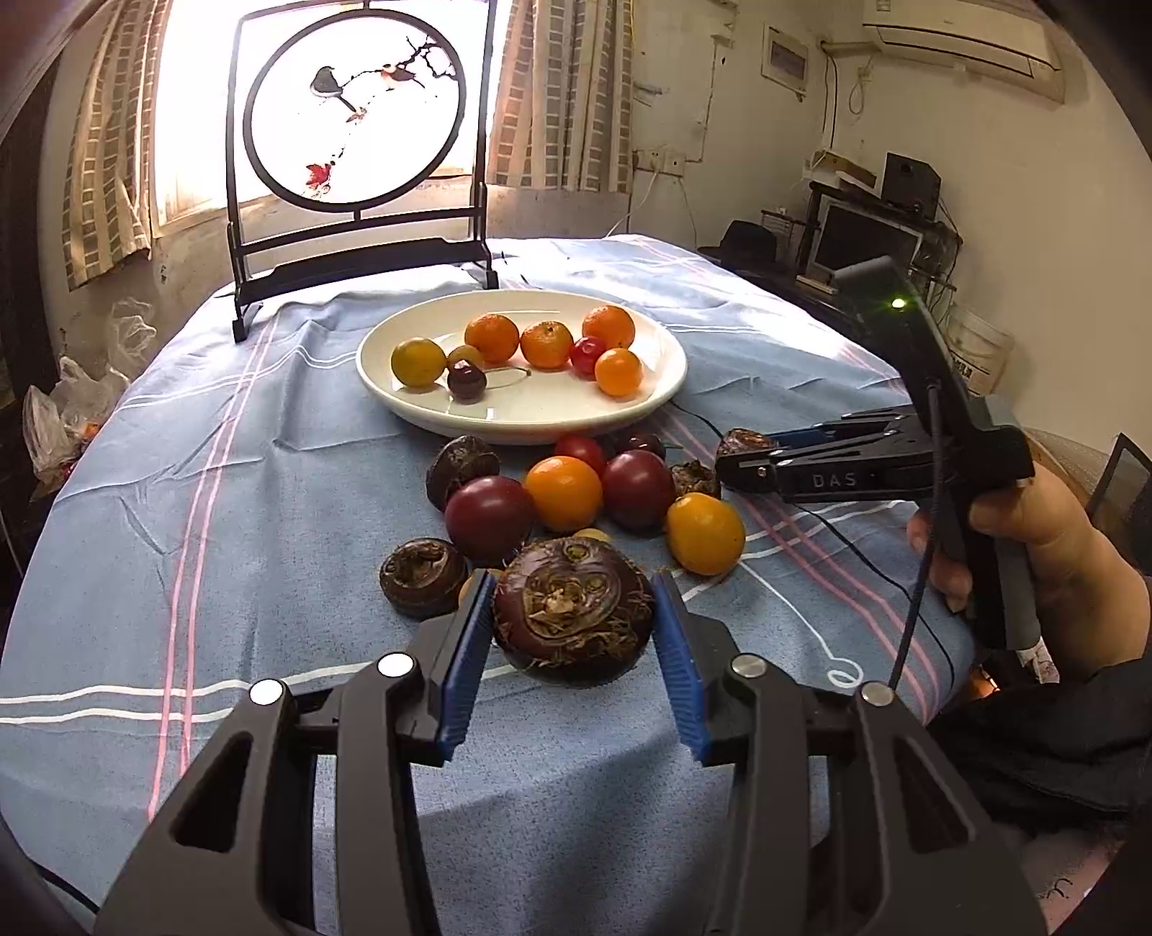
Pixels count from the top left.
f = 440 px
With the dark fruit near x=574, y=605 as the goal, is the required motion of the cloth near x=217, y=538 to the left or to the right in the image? right
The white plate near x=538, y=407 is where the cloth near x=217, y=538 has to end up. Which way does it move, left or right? right
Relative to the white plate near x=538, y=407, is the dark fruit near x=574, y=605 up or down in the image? down
